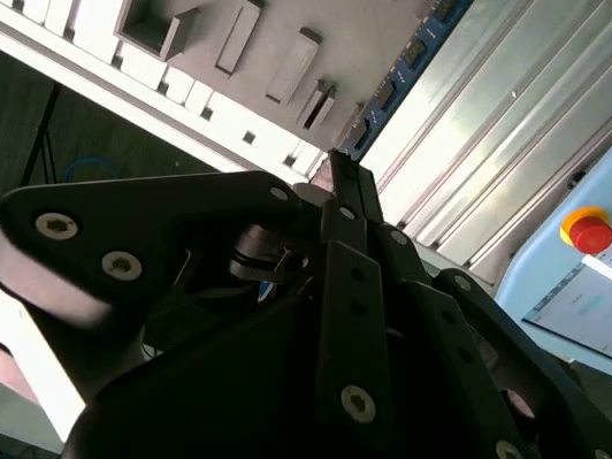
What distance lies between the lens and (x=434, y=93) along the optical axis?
1.143ft

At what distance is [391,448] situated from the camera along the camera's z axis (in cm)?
7.0

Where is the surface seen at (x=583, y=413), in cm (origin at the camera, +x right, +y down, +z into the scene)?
(5.8, 3.9, 9.5)

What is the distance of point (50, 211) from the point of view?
7.7cm

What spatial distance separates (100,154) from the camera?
127.9 cm

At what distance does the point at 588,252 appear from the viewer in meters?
0.348

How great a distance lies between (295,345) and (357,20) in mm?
295

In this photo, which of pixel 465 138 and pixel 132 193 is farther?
pixel 465 138

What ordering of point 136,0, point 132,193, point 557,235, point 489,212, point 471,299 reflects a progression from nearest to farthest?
1. point 132,193
2. point 471,299
3. point 136,0
4. point 557,235
5. point 489,212

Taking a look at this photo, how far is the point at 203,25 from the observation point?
12.98 inches

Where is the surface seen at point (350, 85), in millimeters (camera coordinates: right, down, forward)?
(34, -110, 346)

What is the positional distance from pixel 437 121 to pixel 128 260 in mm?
328

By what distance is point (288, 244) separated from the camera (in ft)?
0.370

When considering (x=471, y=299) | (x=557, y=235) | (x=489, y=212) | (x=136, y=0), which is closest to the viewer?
(x=471, y=299)

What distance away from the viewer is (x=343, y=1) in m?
0.314

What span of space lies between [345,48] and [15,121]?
1280 millimetres

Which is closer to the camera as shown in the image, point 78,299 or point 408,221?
point 78,299

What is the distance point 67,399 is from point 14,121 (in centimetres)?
147.8

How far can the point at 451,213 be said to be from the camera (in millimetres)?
405

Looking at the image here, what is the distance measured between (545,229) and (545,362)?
297 mm

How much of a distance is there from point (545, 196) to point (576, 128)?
0.204ft

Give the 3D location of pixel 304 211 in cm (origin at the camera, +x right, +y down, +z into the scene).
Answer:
(0.0, -0.5, 12.3)
